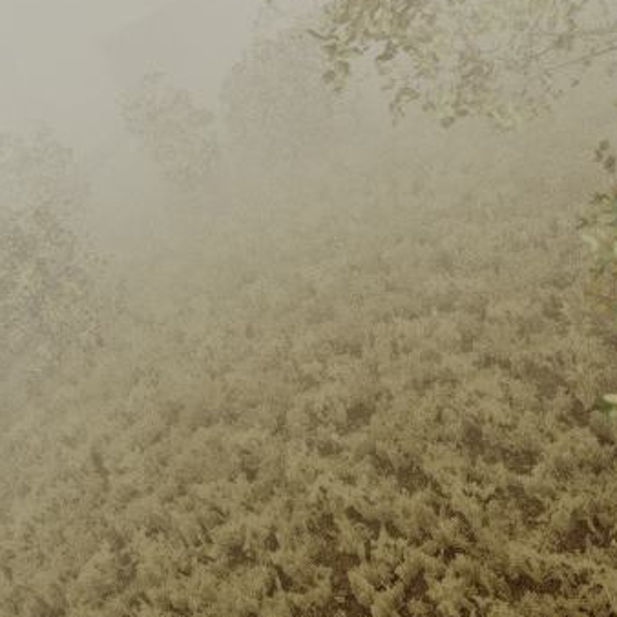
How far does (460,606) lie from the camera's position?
6.30m

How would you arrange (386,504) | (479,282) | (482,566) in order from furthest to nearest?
1. (479,282)
2. (386,504)
3. (482,566)

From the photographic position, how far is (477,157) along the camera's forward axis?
46.3 feet

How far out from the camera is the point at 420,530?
7.15 meters

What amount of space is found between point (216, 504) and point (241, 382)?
6.64ft

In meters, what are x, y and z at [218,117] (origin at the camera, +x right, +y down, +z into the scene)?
(-4.71, -9.76, 29.18)

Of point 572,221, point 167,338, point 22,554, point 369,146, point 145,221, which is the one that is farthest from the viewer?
point 145,221

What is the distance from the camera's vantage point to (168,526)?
27.2 ft

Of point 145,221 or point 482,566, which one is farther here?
point 145,221

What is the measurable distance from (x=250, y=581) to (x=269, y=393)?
117 inches

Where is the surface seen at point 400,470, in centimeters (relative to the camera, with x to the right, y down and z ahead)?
(116, 211, 796)

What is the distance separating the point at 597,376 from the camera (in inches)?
292

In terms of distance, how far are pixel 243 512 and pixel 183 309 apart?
21.6 feet

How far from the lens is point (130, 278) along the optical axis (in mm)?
15808

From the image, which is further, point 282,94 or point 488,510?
point 282,94

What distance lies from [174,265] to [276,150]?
789 centimetres

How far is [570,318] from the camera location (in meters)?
8.02

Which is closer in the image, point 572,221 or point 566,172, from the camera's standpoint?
point 572,221

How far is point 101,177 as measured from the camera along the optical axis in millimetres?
25891

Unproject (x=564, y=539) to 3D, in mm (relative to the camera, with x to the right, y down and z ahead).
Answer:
(2548, 2334, 6404)

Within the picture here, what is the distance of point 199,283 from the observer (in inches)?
530

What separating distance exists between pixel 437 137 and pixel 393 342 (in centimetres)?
873

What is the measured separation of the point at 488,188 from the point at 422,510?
751 centimetres
